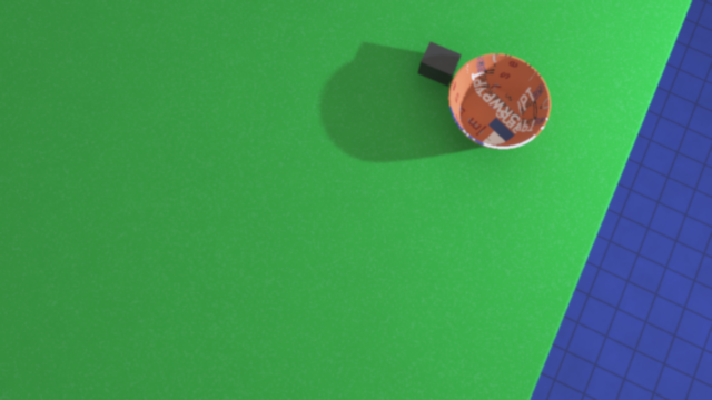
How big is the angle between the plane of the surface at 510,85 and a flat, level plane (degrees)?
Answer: 64
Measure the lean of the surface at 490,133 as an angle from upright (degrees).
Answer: 90
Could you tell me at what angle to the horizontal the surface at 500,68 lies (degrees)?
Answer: 68
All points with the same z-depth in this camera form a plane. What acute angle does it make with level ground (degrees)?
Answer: 16
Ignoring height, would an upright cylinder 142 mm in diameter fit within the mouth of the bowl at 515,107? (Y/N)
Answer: N
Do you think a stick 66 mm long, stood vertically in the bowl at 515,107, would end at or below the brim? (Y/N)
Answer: N
